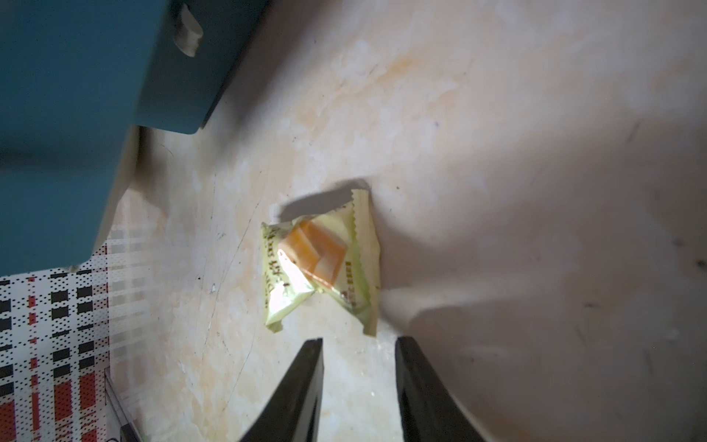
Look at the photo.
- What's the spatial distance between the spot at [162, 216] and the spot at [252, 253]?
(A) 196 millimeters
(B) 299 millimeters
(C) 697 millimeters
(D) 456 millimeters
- A
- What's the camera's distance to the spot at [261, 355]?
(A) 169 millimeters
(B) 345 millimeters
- A
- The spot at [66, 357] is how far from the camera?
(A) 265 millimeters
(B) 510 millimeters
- B
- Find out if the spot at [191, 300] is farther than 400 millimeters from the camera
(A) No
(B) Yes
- A
